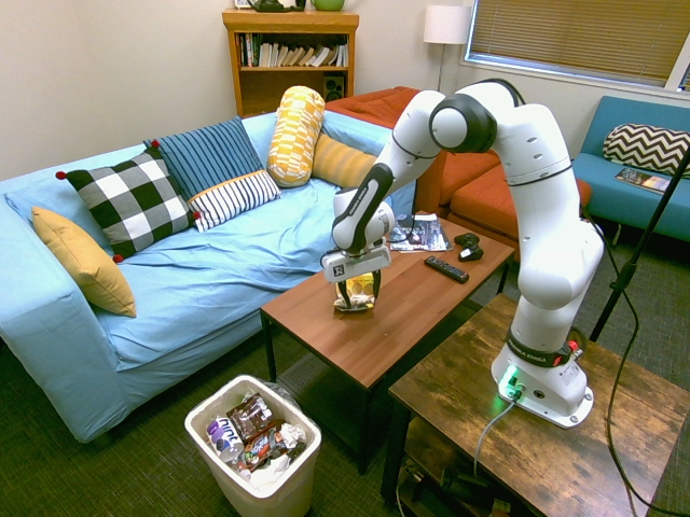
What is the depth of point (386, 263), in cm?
124.3
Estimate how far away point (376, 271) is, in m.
1.250
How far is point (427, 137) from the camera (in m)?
0.856
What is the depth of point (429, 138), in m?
0.858
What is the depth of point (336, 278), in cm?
119.9
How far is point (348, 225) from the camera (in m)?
1.007
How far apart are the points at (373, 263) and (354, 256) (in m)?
0.073
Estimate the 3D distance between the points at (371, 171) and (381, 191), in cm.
4.8
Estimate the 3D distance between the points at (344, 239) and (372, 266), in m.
0.232
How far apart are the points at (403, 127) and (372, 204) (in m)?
0.176
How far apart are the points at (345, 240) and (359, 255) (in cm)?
17.2
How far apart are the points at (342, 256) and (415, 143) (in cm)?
41.7
